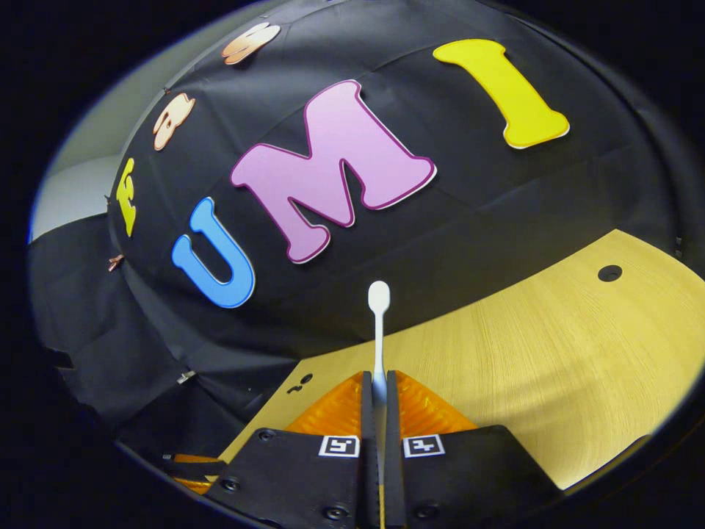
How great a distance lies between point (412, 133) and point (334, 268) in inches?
13.62

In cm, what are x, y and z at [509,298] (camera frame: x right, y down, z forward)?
(32.8, 8.0, 41.4)

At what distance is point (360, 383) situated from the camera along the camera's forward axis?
11.9cm

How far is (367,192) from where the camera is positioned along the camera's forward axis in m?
0.408

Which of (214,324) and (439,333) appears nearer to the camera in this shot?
(439,333)

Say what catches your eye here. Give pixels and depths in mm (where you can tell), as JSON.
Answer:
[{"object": "toothbrush", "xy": [379, 323]}, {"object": "table", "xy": [566, 353], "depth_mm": 202}]

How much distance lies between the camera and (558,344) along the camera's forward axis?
0.227 meters

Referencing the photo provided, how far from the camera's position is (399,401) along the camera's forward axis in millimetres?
98

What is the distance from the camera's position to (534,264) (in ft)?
1.303

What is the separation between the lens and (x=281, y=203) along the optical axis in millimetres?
456

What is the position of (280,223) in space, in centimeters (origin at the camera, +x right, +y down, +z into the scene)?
(-15.4, -9.8, 47.9)

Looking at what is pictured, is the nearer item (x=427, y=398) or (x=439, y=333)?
(x=427, y=398)

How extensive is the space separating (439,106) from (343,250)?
0.367m

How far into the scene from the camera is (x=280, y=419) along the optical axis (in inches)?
19.52

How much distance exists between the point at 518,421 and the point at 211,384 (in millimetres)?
1129

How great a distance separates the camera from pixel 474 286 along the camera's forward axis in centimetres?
46.2

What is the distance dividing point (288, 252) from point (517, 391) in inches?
20.45
